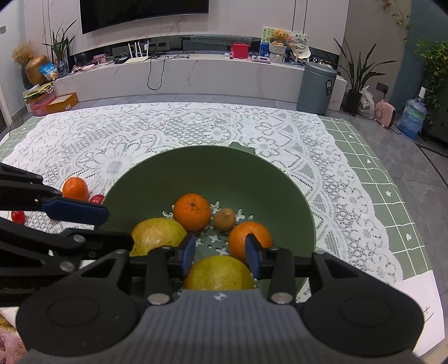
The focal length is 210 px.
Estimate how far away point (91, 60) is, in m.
1.613
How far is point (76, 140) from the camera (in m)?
0.406
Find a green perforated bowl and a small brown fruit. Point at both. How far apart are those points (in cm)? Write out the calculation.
Green perforated bowl: at (252, 174), depth ≈ 24.0 cm
Small brown fruit: at (223, 219), depth ≈ 24.2 cm
Gap in the image plane ≈ 6.2 cm
Depth gap = 24.2 − 24.0 = 0.2 cm
Distance = √(gap in the image plane² + depth gap²) = √(6.2² + 0.2²) = 6.2 cm
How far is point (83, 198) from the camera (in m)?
0.269
